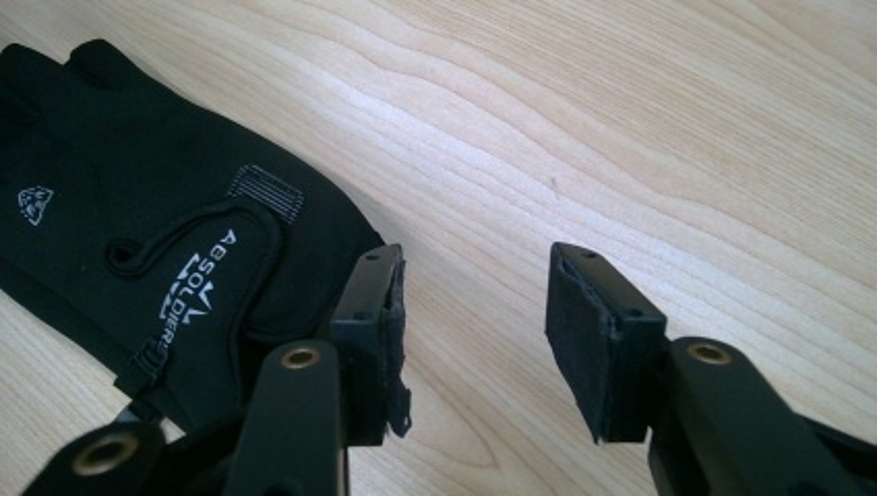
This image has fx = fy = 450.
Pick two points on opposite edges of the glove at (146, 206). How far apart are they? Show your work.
True size ≈ 9.9 cm
Endpoints: (56, 328), (216, 114)
Size in pixels = √((216 - 56)² + (328 - 114)²) = 267 px
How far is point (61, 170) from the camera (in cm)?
17.3
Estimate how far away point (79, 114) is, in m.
0.187
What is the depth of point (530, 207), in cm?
18.1
